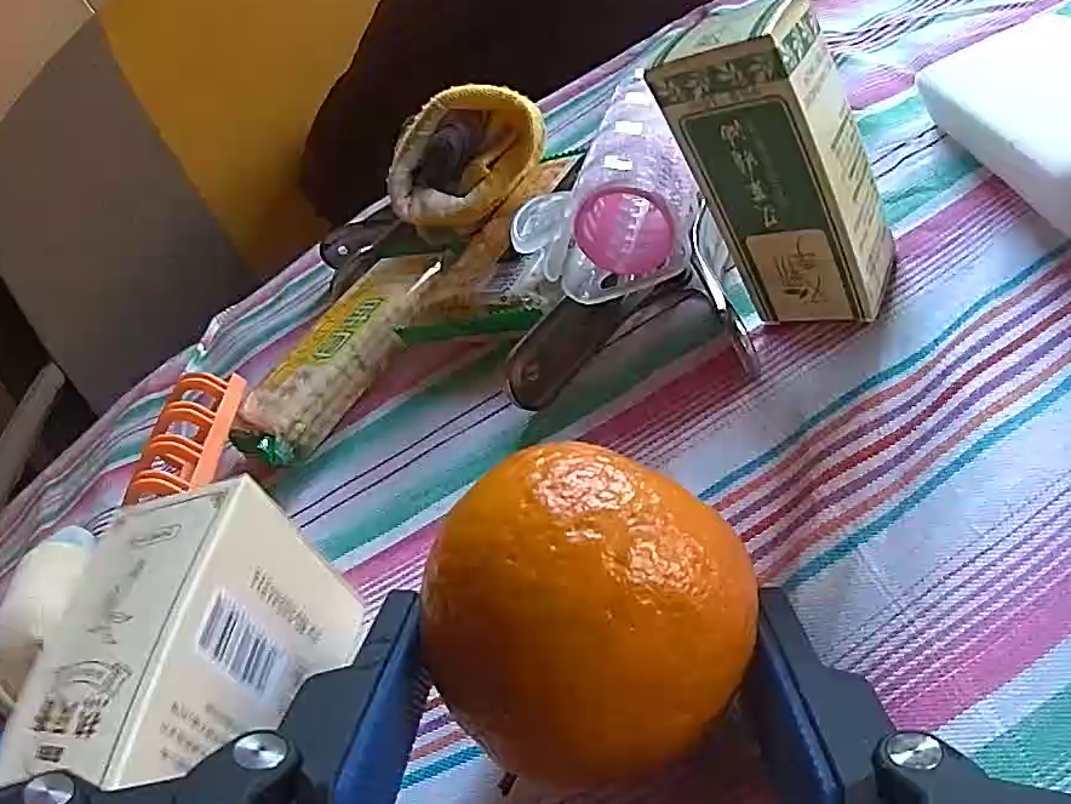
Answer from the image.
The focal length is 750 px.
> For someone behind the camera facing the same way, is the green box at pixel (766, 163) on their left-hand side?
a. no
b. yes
a.
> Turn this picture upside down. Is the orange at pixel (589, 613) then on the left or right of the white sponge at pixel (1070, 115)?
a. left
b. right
b.
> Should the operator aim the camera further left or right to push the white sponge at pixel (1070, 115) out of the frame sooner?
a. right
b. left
b.
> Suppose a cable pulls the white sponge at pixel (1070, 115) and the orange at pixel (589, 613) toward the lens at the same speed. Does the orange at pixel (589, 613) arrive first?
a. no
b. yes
b.
